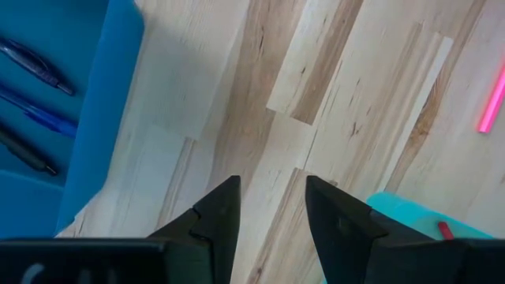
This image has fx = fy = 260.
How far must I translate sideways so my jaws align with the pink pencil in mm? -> right 201 millimeters
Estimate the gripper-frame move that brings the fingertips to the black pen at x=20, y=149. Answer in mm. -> left 205 millimeters / down 20 millimeters / forward 99 millimeters
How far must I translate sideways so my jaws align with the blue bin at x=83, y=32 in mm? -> left 150 millimeters
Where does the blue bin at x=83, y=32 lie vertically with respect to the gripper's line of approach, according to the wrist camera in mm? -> up 71 millimeters
